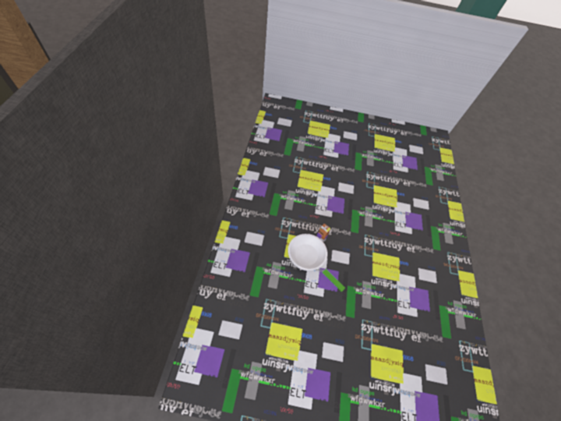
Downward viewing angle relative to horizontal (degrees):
57°
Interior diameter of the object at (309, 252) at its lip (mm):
105 millimetres
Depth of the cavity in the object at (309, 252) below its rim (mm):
22 millimetres
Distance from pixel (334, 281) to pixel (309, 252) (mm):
110 millimetres
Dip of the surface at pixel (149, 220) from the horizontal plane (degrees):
90°
